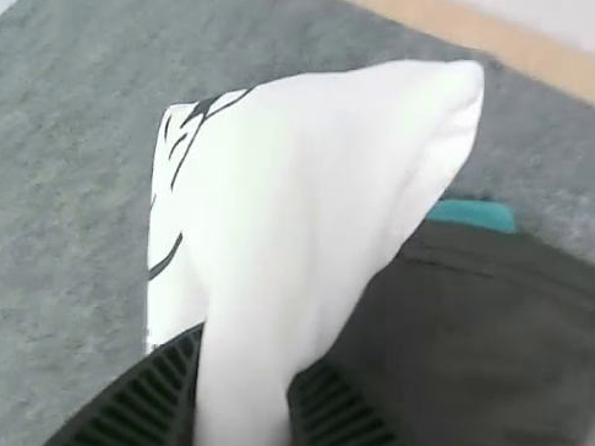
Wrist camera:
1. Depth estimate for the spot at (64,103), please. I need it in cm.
35.1 cm
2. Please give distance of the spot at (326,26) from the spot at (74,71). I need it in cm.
16.5 cm
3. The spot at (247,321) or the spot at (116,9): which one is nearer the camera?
the spot at (247,321)
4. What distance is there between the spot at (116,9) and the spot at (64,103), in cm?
7.6 cm
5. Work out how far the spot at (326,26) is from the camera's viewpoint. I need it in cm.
34.0 cm
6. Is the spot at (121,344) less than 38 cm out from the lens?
yes
